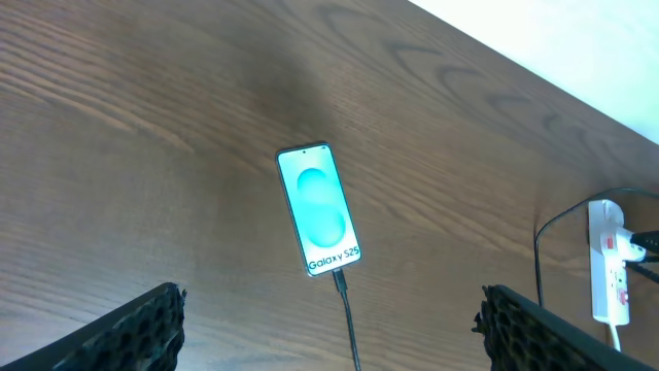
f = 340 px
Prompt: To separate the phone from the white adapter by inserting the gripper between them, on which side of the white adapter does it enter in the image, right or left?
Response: left

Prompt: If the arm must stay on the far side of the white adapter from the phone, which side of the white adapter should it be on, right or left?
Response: right

